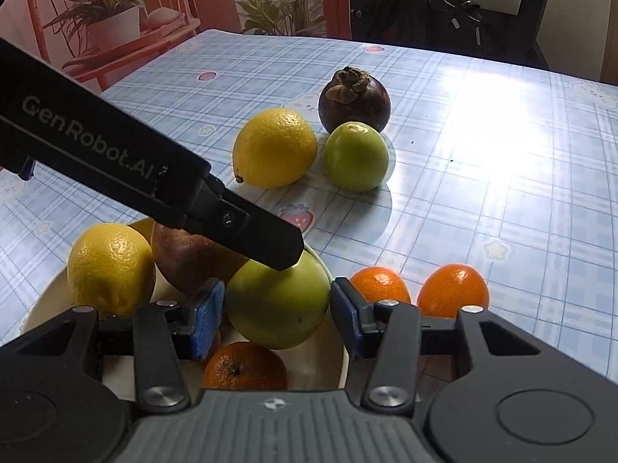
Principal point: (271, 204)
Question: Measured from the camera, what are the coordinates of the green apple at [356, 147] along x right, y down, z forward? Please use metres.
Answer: 0.054, -0.029, 0.250

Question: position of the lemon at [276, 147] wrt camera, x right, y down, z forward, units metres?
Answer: 0.002, -0.030, 0.260

